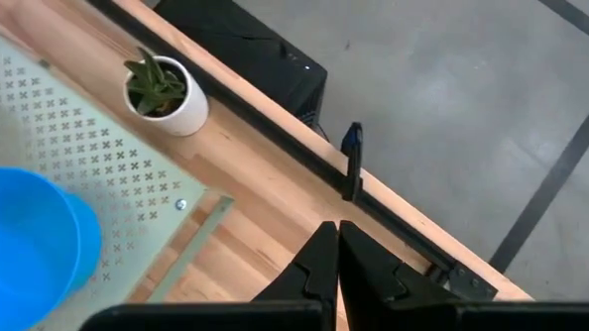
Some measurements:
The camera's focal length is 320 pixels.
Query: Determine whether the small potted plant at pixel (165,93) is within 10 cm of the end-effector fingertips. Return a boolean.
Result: False
